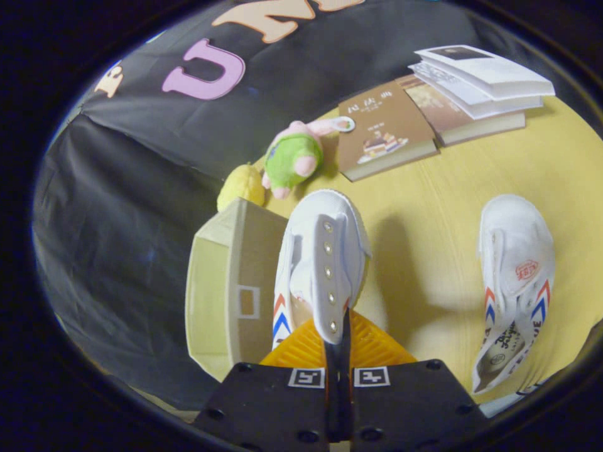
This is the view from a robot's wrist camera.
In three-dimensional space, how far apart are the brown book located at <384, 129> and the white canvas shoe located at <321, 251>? About 29.8 cm.
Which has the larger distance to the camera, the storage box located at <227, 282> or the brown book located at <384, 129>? The brown book.
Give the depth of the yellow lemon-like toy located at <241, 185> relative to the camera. About 51.3 cm.
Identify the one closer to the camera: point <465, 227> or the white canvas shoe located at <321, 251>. The white canvas shoe located at <321, 251>.
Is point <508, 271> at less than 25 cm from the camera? Yes.
